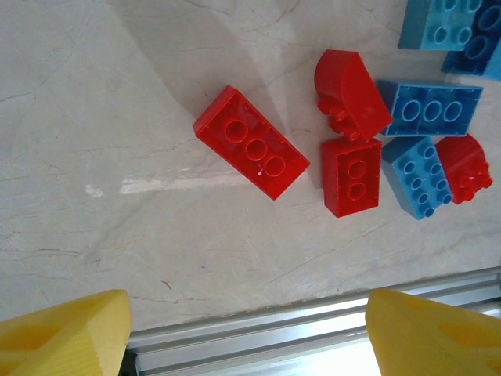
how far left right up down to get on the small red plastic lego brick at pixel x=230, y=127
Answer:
0.3 in to the left; 1.2 in up.
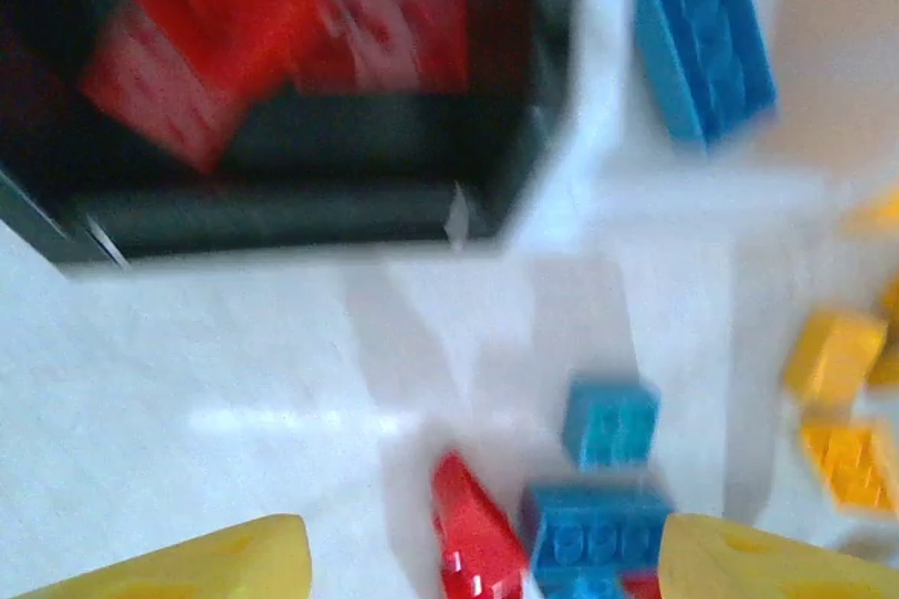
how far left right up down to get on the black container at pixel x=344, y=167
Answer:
1.7 in to the left; 1.3 in up.
